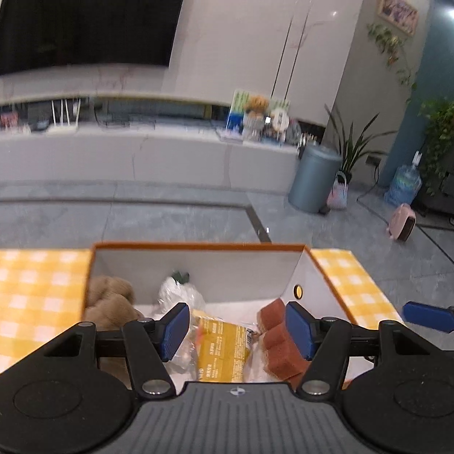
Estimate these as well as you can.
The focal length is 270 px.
Q1. In image coordinates, must the grey bin at (319,165) move up or down to reach the soft yellow packet?
A1. down

Q2. Quick one: in the image, is the soft yellow packet right of the grey bin at (319,165) or left of it?
A2. left

Q3. Is the width of the grey bin at (319,165) shorter than 500 mm? Answer yes or no.
A3. yes

Q4. Judging by depth from the camera, is the soft yellow packet closer or farther than the grey bin at (319,165)?
A4. closer

